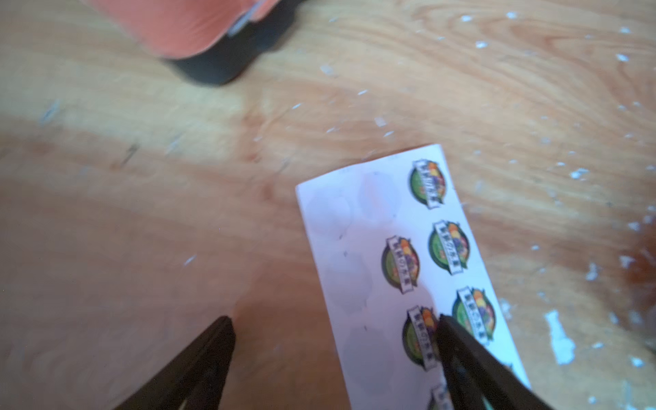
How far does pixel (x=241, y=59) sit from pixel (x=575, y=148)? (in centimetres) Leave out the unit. 17.3
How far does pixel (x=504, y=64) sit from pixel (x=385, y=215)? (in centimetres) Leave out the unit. 10.6
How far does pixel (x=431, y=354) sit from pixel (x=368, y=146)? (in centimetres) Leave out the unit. 9.1
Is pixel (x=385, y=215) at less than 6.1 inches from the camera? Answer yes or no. Yes
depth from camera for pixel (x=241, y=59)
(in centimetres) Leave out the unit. 11.1
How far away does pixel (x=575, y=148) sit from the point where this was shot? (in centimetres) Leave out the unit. 11.7
